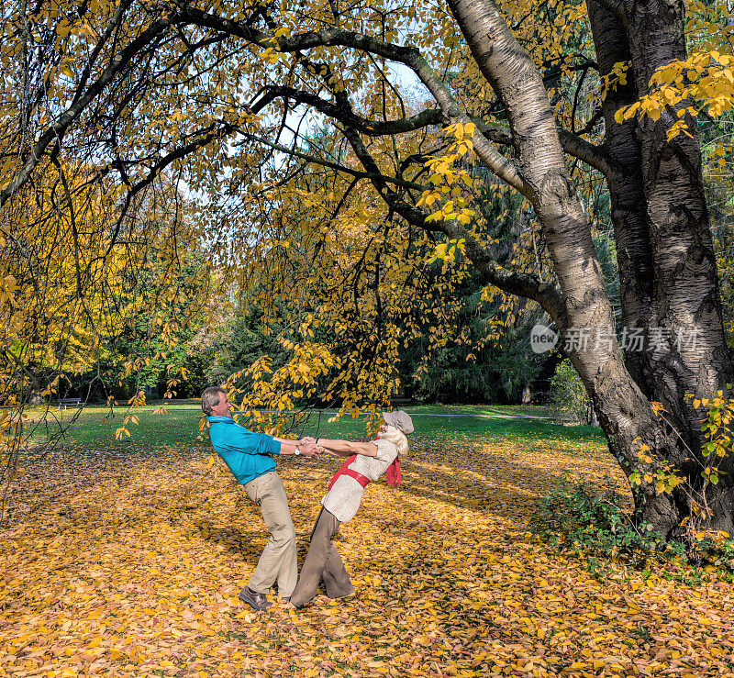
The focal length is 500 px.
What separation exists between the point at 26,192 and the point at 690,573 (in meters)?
6.52

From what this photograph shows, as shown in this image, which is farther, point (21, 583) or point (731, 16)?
point (731, 16)

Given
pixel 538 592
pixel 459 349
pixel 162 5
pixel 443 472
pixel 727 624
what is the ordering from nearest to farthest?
pixel 727 624 < pixel 538 592 < pixel 162 5 < pixel 443 472 < pixel 459 349

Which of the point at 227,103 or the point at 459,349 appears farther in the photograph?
the point at 459,349

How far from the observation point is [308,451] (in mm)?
3484

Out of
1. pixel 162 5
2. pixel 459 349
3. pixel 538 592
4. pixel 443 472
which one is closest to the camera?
pixel 538 592

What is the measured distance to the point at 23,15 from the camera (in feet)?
10.8

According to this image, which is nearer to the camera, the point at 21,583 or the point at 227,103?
the point at 21,583

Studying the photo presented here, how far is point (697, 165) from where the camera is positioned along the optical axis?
13.3 ft

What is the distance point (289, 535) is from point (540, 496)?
4533mm

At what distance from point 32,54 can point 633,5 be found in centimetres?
451

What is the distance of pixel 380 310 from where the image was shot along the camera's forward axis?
7.58 metres

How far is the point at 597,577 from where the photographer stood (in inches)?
161

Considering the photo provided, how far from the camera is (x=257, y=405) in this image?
564cm

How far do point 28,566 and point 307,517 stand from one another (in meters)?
2.93

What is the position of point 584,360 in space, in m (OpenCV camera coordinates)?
(1.75, 0.17, 4.03)

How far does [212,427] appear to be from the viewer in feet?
12.0

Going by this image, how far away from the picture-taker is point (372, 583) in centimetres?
431

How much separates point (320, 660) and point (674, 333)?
3.58 m

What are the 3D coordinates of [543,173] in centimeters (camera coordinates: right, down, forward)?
(134, -126, 382)

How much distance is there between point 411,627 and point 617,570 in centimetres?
185

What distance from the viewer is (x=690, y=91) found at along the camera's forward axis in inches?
117

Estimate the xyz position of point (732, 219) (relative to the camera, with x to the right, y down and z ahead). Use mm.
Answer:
(8550, -2789, 11750)
